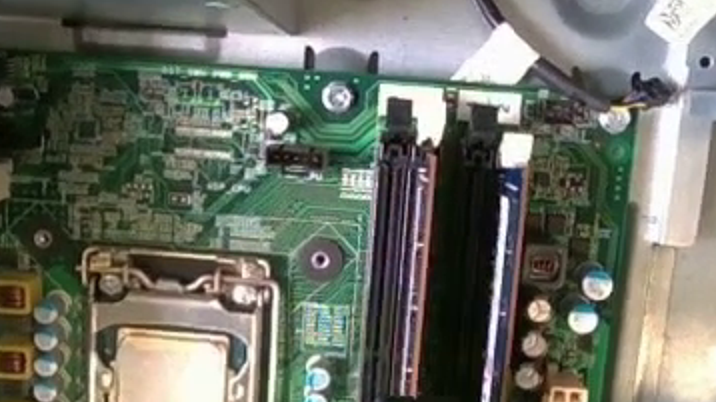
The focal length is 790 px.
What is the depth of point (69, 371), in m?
0.21
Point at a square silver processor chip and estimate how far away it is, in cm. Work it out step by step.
Position in the image: (169, 373)
Edge pixels: (114, 384), (227, 392)
Span in the image = √((227 − 114)² + (392 − 384)²) = 113 px
True span ≈ 3.1 cm
Distance = focal length × true span ÷ span in the image = 790 × 3.1 ÷ 113 = 21.7 cm
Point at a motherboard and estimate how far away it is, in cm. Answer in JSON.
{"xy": [41, 295], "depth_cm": 21.3}
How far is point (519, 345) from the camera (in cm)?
20.4
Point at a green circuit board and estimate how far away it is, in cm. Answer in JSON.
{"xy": [135, 153], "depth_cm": 20.9}
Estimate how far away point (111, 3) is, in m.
0.16
